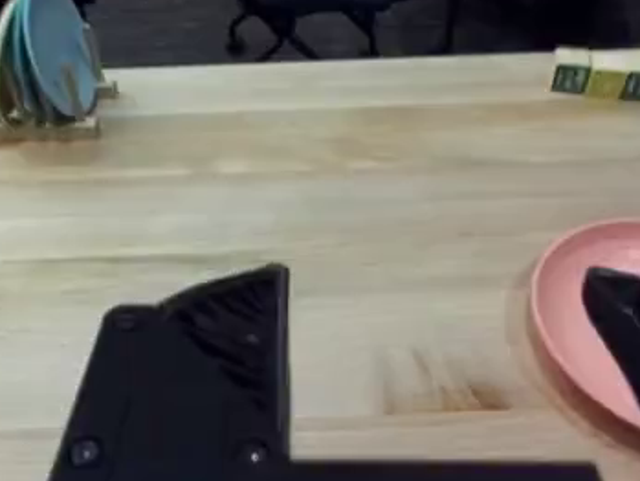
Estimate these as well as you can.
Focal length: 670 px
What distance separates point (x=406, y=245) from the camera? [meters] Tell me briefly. Point (x=406, y=245) has a depth from the camera of 0.495 meters.
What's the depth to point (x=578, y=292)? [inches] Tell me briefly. The camera is separated from point (x=578, y=292) by 18.1 inches.
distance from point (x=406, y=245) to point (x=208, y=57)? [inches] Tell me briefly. A straight line from point (x=406, y=245) to point (x=208, y=57) would be 73.0 inches long.
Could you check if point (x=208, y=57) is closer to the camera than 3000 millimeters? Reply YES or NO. YES.
